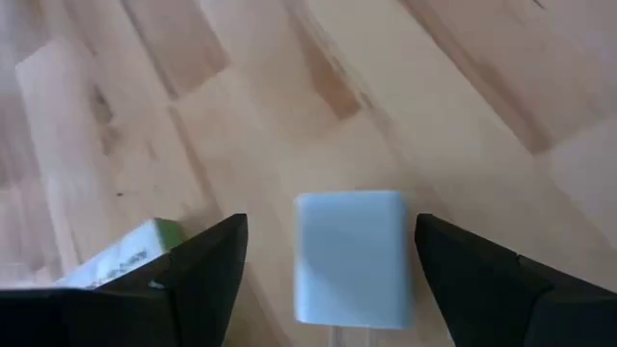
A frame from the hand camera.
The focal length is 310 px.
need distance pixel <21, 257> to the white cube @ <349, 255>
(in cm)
18.8 cm
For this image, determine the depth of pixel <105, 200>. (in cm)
16.6 cm
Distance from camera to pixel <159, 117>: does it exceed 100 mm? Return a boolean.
True
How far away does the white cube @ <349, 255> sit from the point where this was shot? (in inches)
4.1 in
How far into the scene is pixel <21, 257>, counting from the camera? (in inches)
6.8 in
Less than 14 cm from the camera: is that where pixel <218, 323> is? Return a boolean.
True
